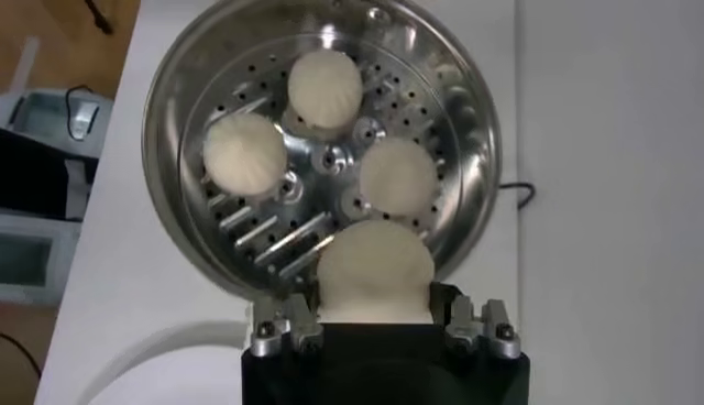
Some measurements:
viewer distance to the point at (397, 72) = 391 mm.
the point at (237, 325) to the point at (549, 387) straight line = 432 mm.
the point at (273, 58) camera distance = 382 mm.
